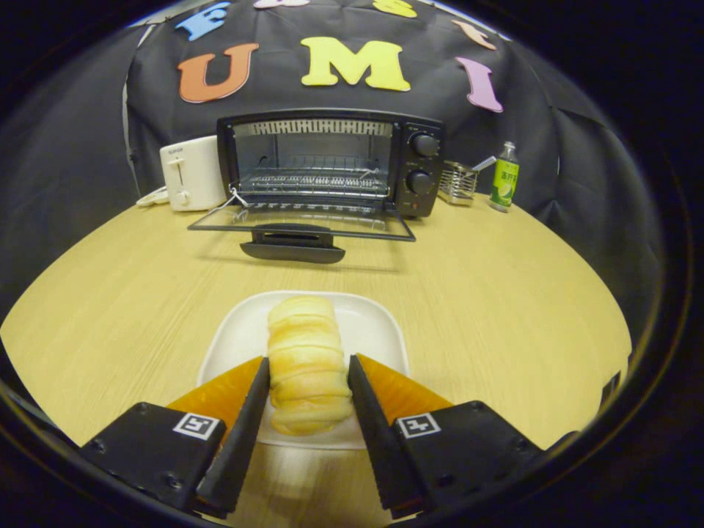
[INFO] pixel (171,213) range from camera: 0.370 meters
[INFO] the bench seen at (481,294) distance from pixel (210,202): 0.428 meters
[INFO] viewer distance to the bench seen at (481,294): 0.227 meters
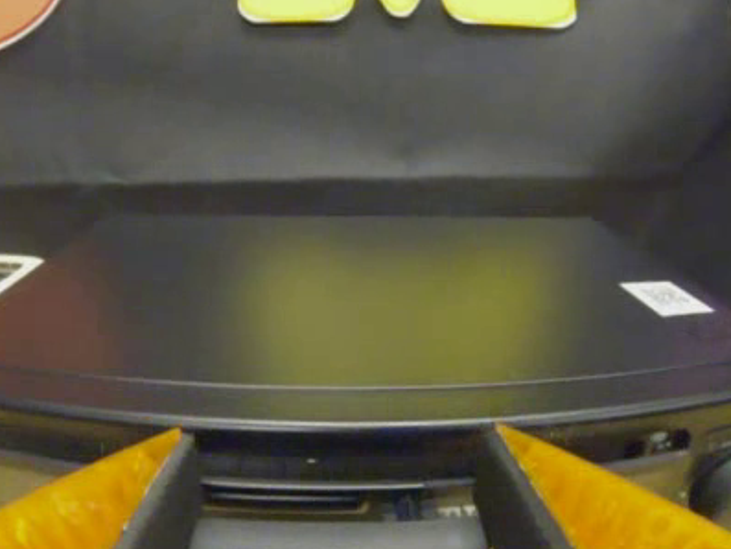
[INFO] pixel (407,48) range from camera: 0.523 meters
[INFO] pixel (350,183) distance from the toaster oven seen at (348,315): 0.340 meters
[INFO] viewer distance to pixel (639,41): 0.530 meters
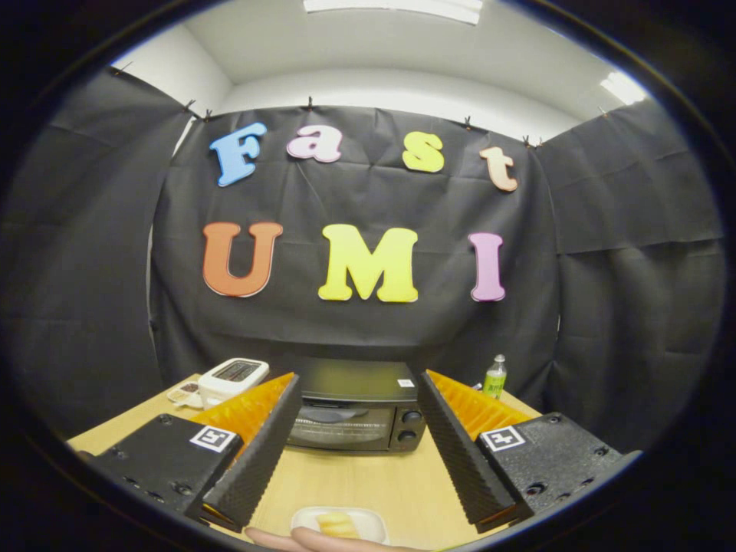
[INFO] the small green-labelled bottle seen at (494,377) range from camera: 0.550 meters
[INFO] the small dish seen at (186,393) distance from the black toaster oven seen at (356,410): 0.523 meters
[INFO] viewer distance to the small dish seen at (186,393): 0.493 meters
